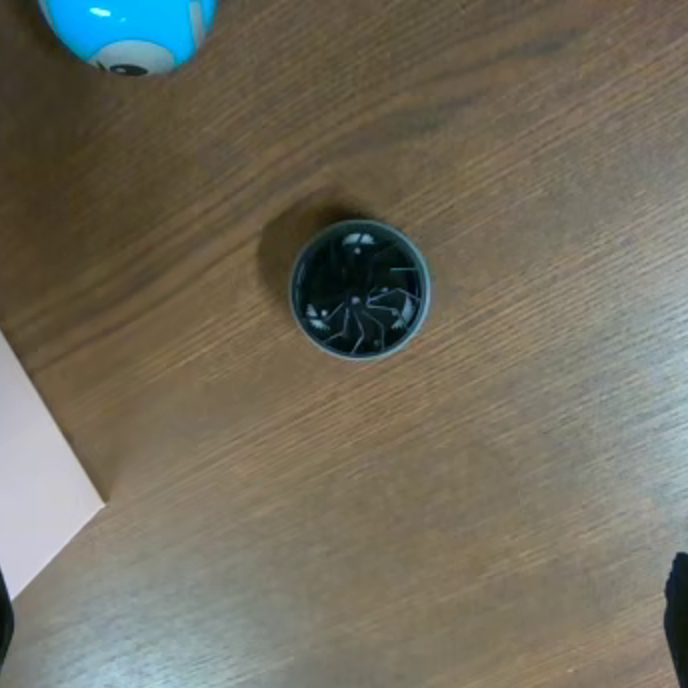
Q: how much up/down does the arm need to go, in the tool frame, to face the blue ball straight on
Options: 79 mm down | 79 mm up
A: 79 mm up
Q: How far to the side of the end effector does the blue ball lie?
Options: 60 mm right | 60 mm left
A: 60 mm left
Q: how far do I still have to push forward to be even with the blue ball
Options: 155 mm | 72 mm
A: 155 mm
